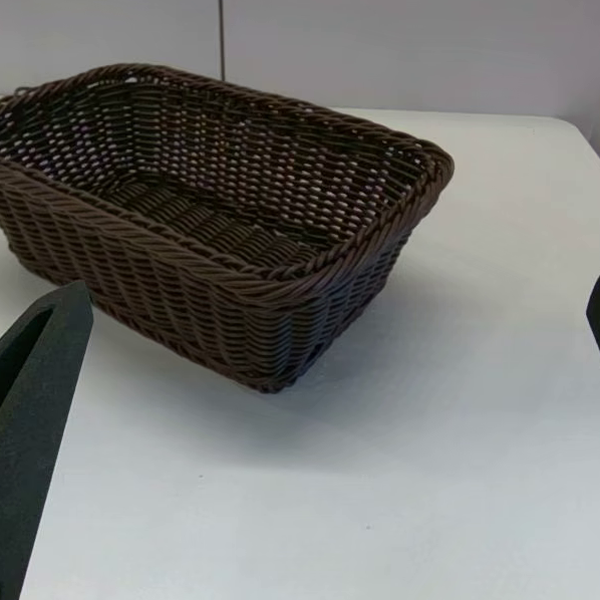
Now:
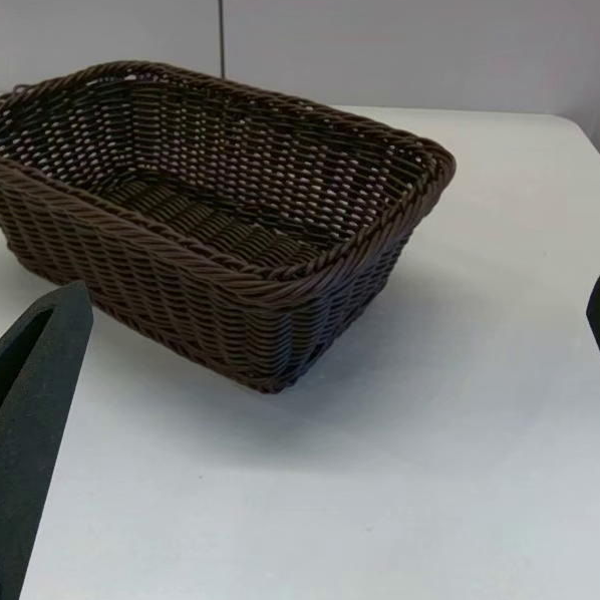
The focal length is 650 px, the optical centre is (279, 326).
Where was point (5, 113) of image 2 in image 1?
[6, 116]
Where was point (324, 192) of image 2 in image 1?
[323, 193]
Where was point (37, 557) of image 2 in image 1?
[38, 556]
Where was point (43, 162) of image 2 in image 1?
[44, 163]
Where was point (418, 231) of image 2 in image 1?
[417, 231]
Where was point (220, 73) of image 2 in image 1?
[220, 75]
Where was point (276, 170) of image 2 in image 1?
[276, 171]
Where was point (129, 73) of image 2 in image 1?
[130, 76]
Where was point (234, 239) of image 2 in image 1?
[234, 240]
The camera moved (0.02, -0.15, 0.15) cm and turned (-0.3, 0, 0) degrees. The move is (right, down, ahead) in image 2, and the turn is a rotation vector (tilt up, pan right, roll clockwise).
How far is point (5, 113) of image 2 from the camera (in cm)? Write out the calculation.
In image 1: (6, 116)
Lens distortion: small
Without the rotation = (6, 116) rotated by (0.3, 0, 0) degrees = (6, 112)
Disparity in x = 6 − 5 = 1 px, too small to triangulate
Depth ≈ 44.5 cm
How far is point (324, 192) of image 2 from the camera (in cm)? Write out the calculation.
In image 1: (323, 193)
Lens distortion: small
Without the rotation = (323, 193) rotated by (0.3, 0, 0) degrees = (323, 189)
Disparity in y = 189 − 192 = -3 px, too small to triangulate
Depth ≈ 46.2 cm
